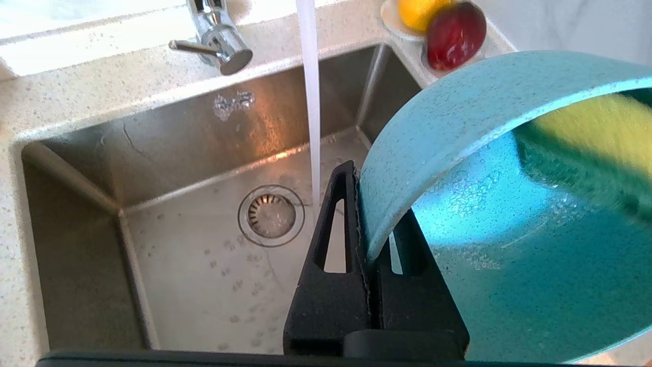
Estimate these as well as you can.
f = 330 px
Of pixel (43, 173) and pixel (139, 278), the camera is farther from pixel (139, 278).
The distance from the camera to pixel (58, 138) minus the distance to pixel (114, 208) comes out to -15 centimeters.
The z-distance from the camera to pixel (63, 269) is 36 centimeters.
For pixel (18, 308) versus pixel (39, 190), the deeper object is pixel (39, 190).
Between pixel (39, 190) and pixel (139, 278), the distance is 20 centimeters.
